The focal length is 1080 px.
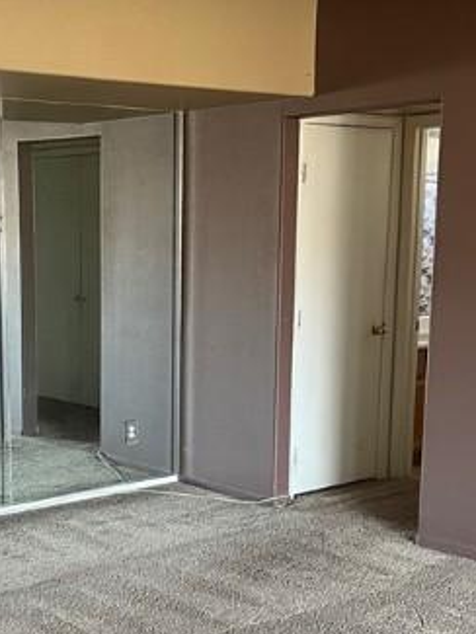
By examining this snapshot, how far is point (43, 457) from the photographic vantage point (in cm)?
692

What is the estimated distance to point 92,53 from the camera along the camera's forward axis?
523cm

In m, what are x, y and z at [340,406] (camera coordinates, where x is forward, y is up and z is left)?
(6.76, -0.56, -0.63)

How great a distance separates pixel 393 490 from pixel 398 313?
1115 millimetres

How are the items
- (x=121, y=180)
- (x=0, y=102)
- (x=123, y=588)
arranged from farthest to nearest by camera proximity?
1. (x=121, y=180)
2. (x=0, y=102)
3. (x=123, y=588)

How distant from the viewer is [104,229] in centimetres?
725

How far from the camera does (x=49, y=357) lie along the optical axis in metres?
7.36

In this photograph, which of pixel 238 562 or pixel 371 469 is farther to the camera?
pixel 371 469

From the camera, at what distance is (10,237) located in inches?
280

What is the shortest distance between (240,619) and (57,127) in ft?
12.4

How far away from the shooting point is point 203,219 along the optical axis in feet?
22.0

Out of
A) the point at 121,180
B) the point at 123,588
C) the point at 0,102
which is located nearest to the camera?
the point at 123,588

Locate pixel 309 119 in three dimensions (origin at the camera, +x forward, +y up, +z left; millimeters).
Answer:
(6260, 1081, -382)

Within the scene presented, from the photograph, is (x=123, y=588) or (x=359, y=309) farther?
(x=359, y=309)

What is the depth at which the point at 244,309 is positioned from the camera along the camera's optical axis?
21.3 feet

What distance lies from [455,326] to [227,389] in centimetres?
165

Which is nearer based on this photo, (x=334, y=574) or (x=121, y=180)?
(x=334, y=574)

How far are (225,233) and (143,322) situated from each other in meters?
0.89

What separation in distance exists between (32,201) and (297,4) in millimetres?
2202

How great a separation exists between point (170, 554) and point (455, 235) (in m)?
2.11

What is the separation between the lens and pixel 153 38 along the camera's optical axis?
5496mm

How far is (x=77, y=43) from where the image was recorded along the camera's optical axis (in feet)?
17.0

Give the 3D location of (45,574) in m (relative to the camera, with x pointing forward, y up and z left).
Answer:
(5.05, -1.24, 0.92)
